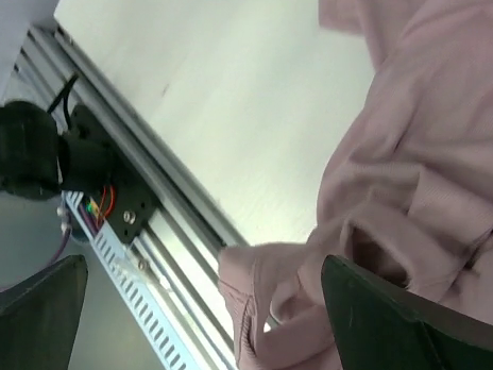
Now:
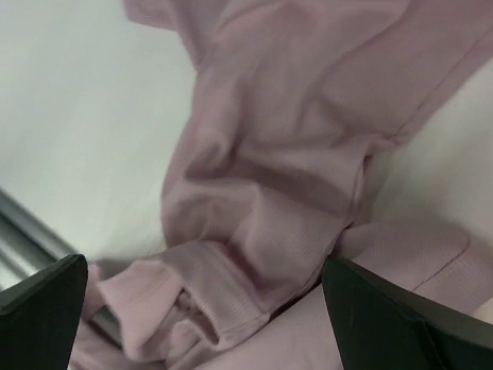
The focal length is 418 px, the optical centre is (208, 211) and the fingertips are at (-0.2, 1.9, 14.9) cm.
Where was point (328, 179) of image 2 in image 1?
out of view
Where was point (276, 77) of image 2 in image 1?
[456, 79]
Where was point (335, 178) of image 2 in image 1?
out of view
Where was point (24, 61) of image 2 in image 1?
[222, 56]
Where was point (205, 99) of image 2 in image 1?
[380, 95]
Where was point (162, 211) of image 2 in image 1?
[321, 190]
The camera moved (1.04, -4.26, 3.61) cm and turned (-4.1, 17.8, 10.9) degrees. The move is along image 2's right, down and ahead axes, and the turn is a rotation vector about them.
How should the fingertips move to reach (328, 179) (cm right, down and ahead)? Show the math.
Same point in image 1: out of view, so can't triangulate
Depth by eye ≈ 22.9 cm
Right of the camera = (x − centre x) × depth ÷ focal length = (328 − 208) × 22.9 ÷ 418 = 6.6 cm
Down from the camera = (y − centre y) × depth ÷ focal length = (179 − 211) × 22.9 ÷ 418 = -1.8 cm
From the fingertips = (right, down, depth) − fingertips = (6.6, -1.8, 22.9) − (-0.2, 1.9, 14.9) = (6.8, -3.7, 8.0) cm
If I closed now, would that point be between the fingertips? no
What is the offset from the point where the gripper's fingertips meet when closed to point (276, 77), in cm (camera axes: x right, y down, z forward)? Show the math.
Same point in image 1: (456, 79)
Lens distortion: small
With the camera's turn undone = (456, 79) rotated by (4.1, -17.8, -10.9) degrees = (280, 33)
Parallax in y = 33 − 77 = -44 px
Pixels from centre = 33 − 211 = -178 px
Depth = (focal length × move down − pixels from centre × move ahead) ÷ parallax = (418 × (-4.26) − (-178) × 3.61) ÷ (-44) = (-1780.68 − (-642.58)) ÷ (-44) = -1138.1 ÷ (-44) = 25.9 cm
Right of the camera = (x − centre x) × depth ÷ focal length = (276 − 208) × 25.9 ÷ 418 = 4.2 cm
Down from the camera = (y − centre y) × depth ÷ focal length = (77 − 211) × 25.9 ÷ 418 = -8.3 cm
From the fingertips = (right, down, depth) − fingertips = (4.2, -8.3, 25.9) − (-0.2, 1.9, 14.9) = (4.4, -10.2, 11.0) cm
If I closed now, would that point be between the fingertips? no
